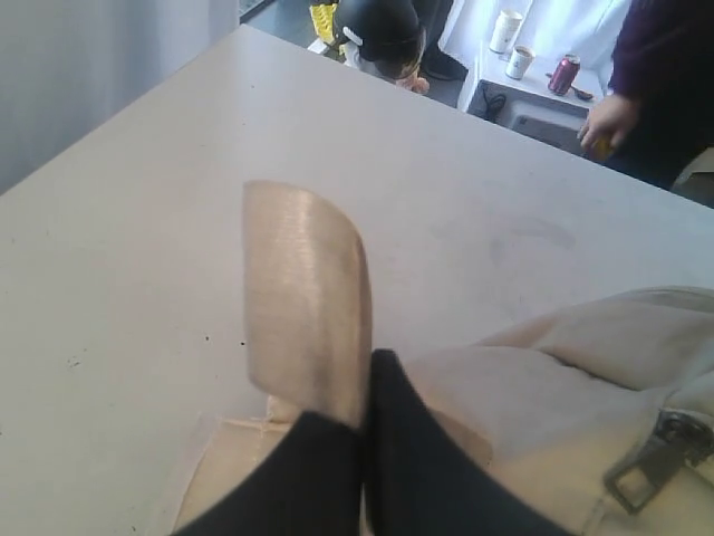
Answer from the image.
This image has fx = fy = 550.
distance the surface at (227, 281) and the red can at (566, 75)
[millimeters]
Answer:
2281 mm
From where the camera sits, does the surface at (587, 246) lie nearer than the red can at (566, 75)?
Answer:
yes
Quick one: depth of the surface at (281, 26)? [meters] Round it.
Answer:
2.76 m
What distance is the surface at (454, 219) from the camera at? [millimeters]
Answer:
517 mm
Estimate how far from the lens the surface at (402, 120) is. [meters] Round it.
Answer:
0.63 m
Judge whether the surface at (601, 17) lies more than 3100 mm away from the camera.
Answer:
no
